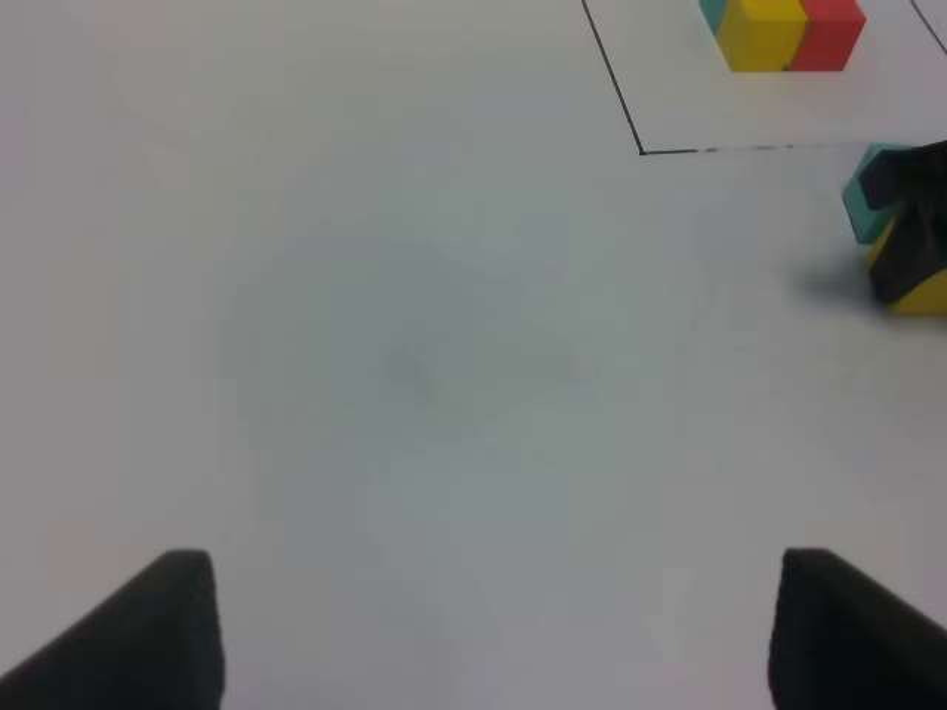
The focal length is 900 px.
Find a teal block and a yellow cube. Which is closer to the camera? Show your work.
Teal block: pixel (869, 222), depth ≈ 48.0 cm
Yellow cube: pixel (761, 33), depth ≈ 55.4 cm
Depths: 48.0 < 55.4
Closer to the camera: teal block
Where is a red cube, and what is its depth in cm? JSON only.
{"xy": [836, 21], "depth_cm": 55.0}
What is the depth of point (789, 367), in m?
0.44
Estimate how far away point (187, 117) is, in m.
0.52
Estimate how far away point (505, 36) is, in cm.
58.1
